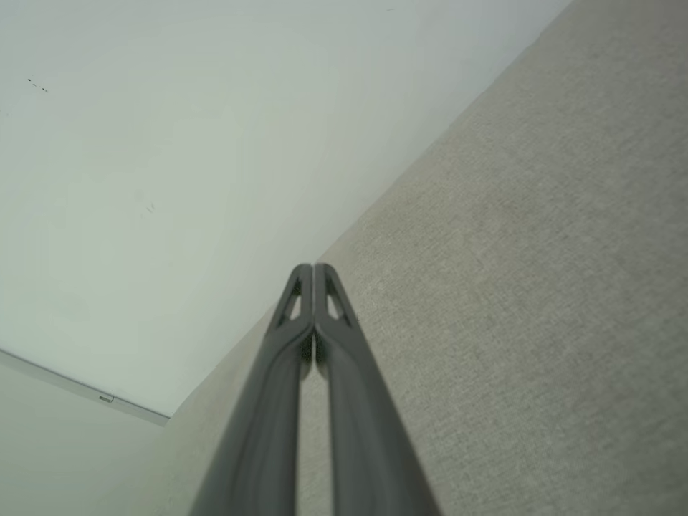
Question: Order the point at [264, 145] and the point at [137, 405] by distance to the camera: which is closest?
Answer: the point at [264, 145]

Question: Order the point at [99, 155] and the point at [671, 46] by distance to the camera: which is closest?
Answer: the point at [671, 46]

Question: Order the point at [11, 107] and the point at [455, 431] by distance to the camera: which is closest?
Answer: the point at [455, 431]

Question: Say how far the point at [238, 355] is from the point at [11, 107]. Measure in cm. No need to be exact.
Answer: 59 centimetres

